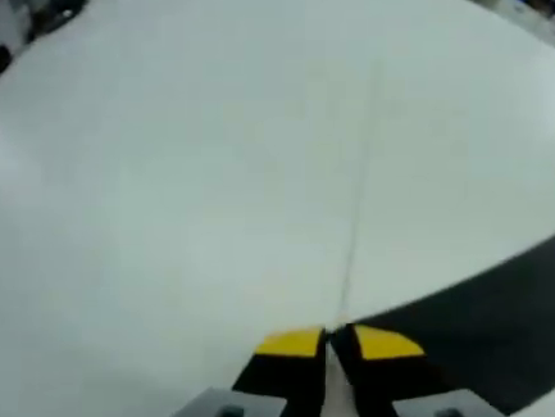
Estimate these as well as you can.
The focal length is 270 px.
Less than 5 inches from the camera: is that where pixel [418, 59] is? True or false?

false

How much farther off is pixel [497, 21] than pixel [476, 109]?

around 7.8 inches

What depth would a depth sensor at the camera report for the dark sleeve at [518, 323]?

around 4.0 inches

Between pixel [248, 340] and pixel [358, 108], which is nearer the lens?

pixel [248, 340]

Please tell me the depth of pixel [144, 312] as seen from the camera.

around 5.1 inches

how far apart the dark sleeve at [518, 323] and pixel [476, 109]

around 7.8 inches

I want to know how far pixel [264, 273] is from the camera.

around 5.4 inches

Estimate, in the real 3D scene, the distance from pixel [264, 273] to pixel [248, 340].

around 1.4 inches

